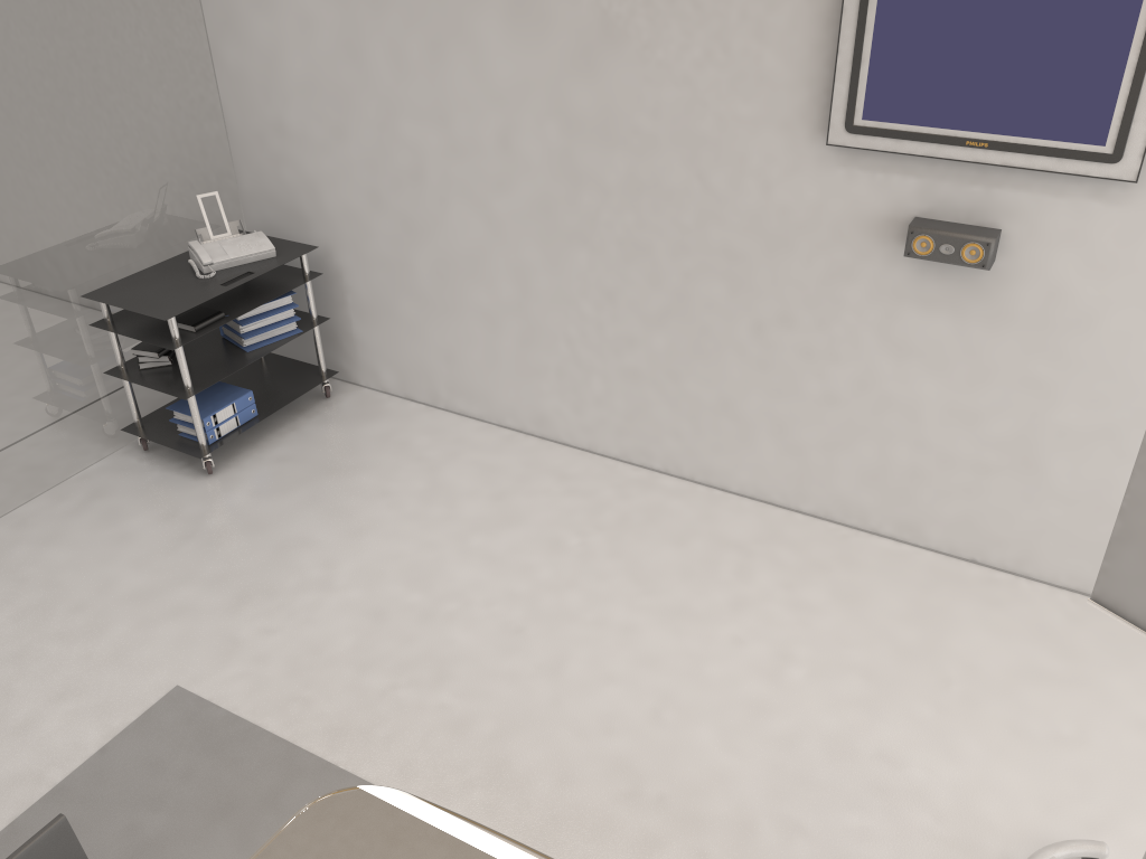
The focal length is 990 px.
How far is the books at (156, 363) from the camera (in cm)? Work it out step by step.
Opposite edges: (138, 363), (171, 363)
Real size ~ 16.4 cm
Size in the image = 171 - 138 = 33 px
Distance = focal length * real size / size in the image = 990 * 16.4 / 33 = 492.0 cm
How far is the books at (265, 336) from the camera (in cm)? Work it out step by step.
Opposite edges: (222, 336), (297, 327)
Real size ~ 39.0 cm
Size in the image = sqrt((297 - 222)**2 + (336 - 327)**2) = 76 px
Distance = focal length * real size / size in the image = 990 * 39.0 / 76 = 508.0 cm
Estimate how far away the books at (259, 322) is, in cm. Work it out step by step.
Opposite edges: (223, 327), (297, 306)
Real size ~ 38.8 cm
Size in the image = sqrt((297 - 223)**2 + (327 - 306)**2) = 77 px
Distance = focal length * real size / size in the image = 990 * 38.8 / 77 = 498.9 cm
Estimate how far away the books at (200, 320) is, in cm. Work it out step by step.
Opposite edges: (179, 328), (216, 310)
Real size ~ 19.3 cm
Size in the image = sqrt((216 - 179)**2 + (328 - 310)**2) = 41 px
Distance = focal length * real size / size in the image = 990 * 19.3 / 41 = 466.0 cm
